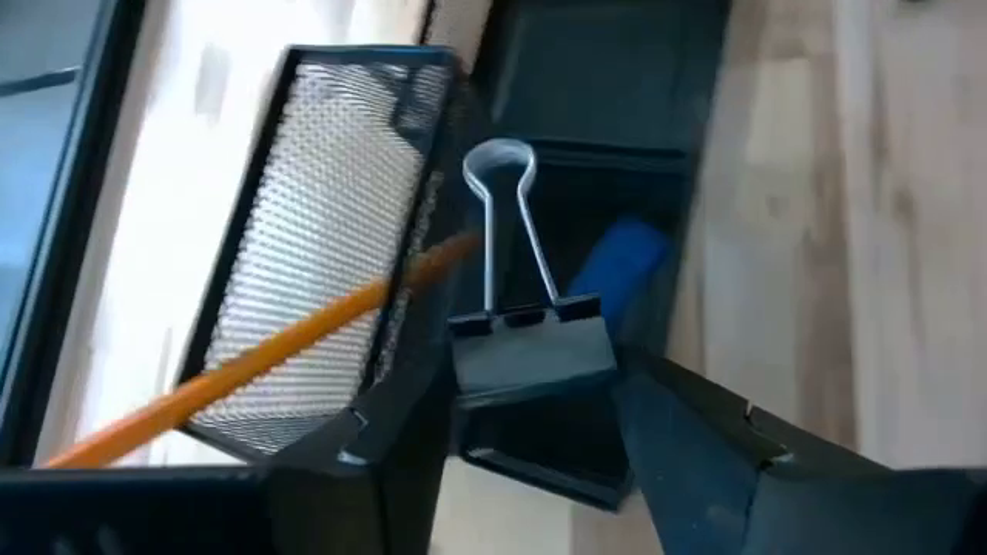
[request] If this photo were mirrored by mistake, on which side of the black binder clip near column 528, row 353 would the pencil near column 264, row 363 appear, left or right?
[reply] right
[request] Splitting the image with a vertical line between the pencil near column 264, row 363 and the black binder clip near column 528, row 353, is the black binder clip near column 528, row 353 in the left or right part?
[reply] right
